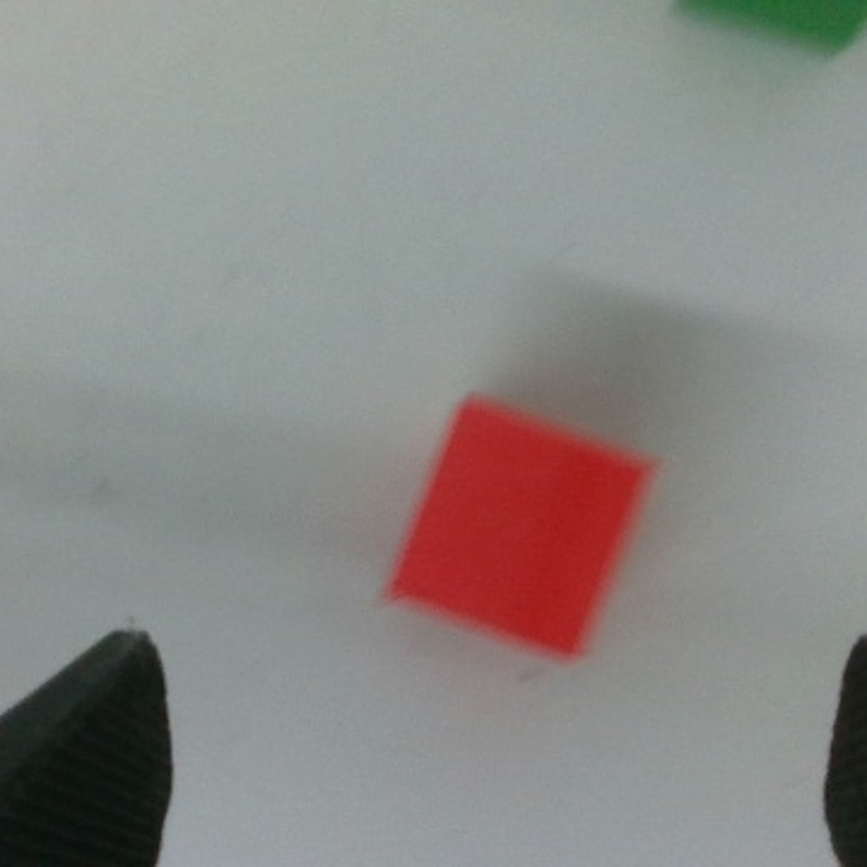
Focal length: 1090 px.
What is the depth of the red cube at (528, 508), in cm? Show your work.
Actual span ≈ 4.4 cm
Edge pixels: (484, 624), (560, 426)
Span in the image = √((560 - 484)² + (624 - 426)²) = 212 px
Depth = focal length · actual span / span in the image = 1090 · 4.4 / 212 = 22.6 cm
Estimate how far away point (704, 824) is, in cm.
30.9
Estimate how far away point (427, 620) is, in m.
0.311
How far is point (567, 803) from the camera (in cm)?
30.9
